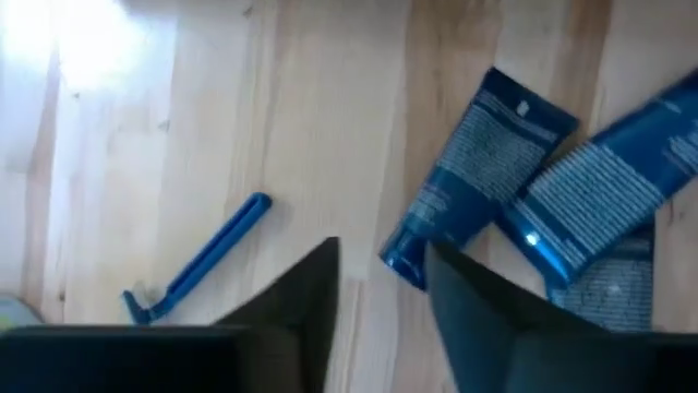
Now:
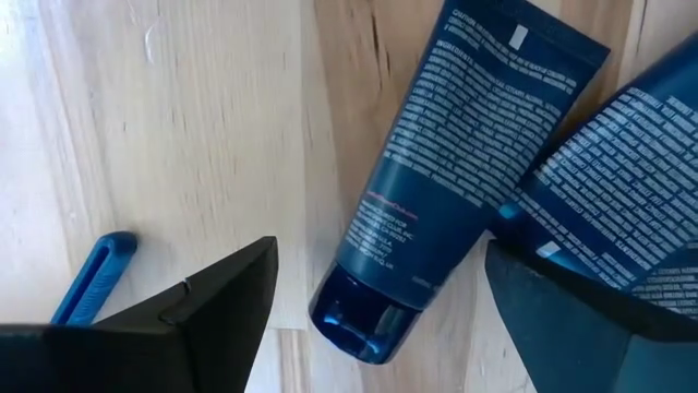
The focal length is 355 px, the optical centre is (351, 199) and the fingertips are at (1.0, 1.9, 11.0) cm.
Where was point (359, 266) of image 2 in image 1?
[414, 225]
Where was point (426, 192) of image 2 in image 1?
[458, 185]
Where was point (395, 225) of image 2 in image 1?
[438, 201]
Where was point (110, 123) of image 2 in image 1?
[274, 131]
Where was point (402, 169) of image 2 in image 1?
[446, 172]
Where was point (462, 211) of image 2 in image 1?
[479, 199]
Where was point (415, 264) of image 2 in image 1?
[448, 224]
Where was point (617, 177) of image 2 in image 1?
[576, 193]
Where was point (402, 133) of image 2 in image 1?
[448, 152]
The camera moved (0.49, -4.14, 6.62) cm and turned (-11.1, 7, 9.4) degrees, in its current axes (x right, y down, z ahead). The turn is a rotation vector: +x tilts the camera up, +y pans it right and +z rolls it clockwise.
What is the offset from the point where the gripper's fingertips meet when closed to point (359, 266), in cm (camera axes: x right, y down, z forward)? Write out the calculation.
In image 1: (414, 225)
Lens distortion: small
With the camera's turn undone = (414, 225) rotated by (11.1, -7, -9.4) degrees = (368, 149)
Shift in y = 149 - 266 = -117 px
Pixels from centre = 149 - 199 = -50 px
Depth = (focal length × move down - pixels from centre × move ahead) / shift = (355 × (-4.14) - (-50) × 6.62) / (-117) = (-1469.7 - (-331)) / (-117) = -1138.7 / (-117) = 9.7 cm
Right of the camera = (x - centre x) × depth / focal length = (359 - 351) × 9.7 / 355 = 0.2 cm
Down from the camera = (y - centre y) × depth / focal length = (266 - 199) × 9.7 / 355 = 1.8 cm
From the fingertips = (right, down, depth) - fingertips = (0.2, 1.8, 9.7) - (1.0, 1.9, 11.0) = (-0.8, -0.1, -1.3) cm
Between the fingers? yes
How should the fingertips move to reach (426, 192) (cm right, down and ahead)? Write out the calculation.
In image 1: (458, 185)
Lens distortion: small
With the camera's turn undone = (458, 185) rotated by (11.1, -7, -9.4) degrees = (405, 102)
Shift in y = 102 - 192 = -90 px
Pixels from centre = 102 - 199 = -97 px
Depth = (focal length × move down - pixels from centre × move ahead) / shift = (355 × (-4.14) - (-97) × 6.62) / (-90) = (-1469.7 - (-642.14)) / (-90) = -827.56 / (-90) = 9.2 cm
Right of the camera = (x - centre x) × depth / focal length = (426 - 351) × 9.2 / 355 = 1.9 cm
Down from the camera = (y - centre y) × depth / focal length = (192 - 199) × 9.2 / 355 = -0.2 cm
From the fingertips = (right, down, depth) - fingertips = (1.9, -0.2, 9.2) - (1.0, 1.9, 11.0) = (0.9, -2.1, -1.8) cm
Between the fingers? no
